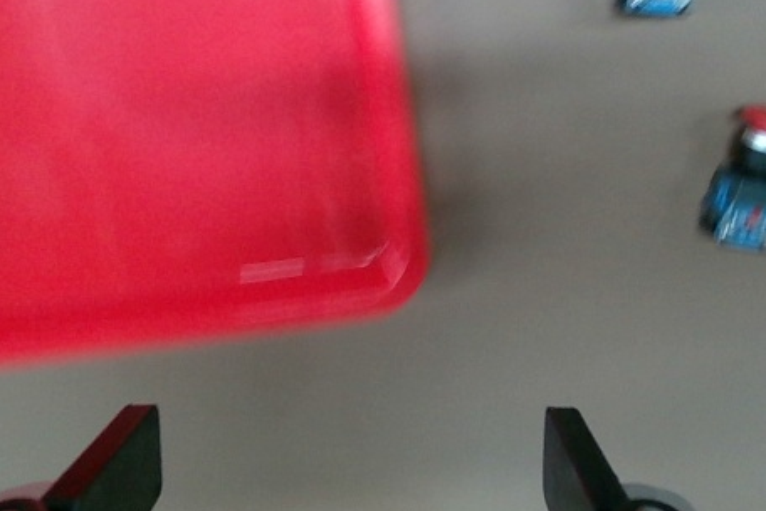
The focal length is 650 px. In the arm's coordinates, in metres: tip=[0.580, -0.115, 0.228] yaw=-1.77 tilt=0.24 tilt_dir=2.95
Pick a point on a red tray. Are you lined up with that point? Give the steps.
Red tray: at (133, 121)
Where the gripper would land: (374, 158)
Gap right in the image ≈ -0.138 m
Gap up in the image ≈ 0.024 m
Image right, in the arm's axes = (cos(yaw), sin(yaw)) = (cos(-1.77), sin(-1.77)) = (-0.198, -0.980)
Image up, in the arm's axes = (-sin(yaw), cos(yaw)) = (0.980, -0.198)
Move = gap right · image right + gap up · image up = -0.138 · (-0.198, -0.980) + 0.024 · (0.980, -0.198) = (0.051, 0.130) m
Goal = tip + move = (0.580, -0.115) + (0.051, 0.130) = (0.631, 0.015) m
Length of the move = √(0.051² + 0.130²) = 0.140 m
Lined up (within 0.02 m)? 0.140 ≥ 0.02, so no
